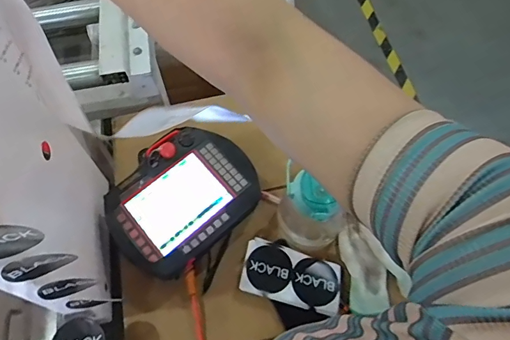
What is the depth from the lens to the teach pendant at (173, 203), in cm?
79.6
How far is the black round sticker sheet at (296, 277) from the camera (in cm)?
74.5
